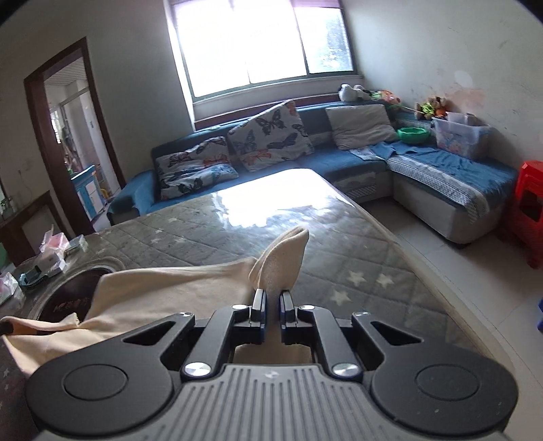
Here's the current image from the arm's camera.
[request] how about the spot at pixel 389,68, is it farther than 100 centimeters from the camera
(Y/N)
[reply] Y
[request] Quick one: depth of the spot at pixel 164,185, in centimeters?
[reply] ~178.5 centimeters
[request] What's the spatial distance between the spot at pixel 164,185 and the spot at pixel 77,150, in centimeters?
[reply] ~300.1 centimeters
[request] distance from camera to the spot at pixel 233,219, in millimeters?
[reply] ~523 millimeters
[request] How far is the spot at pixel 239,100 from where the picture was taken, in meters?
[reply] ~2.484 meters
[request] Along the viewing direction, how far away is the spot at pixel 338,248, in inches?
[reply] ~14.7 inches
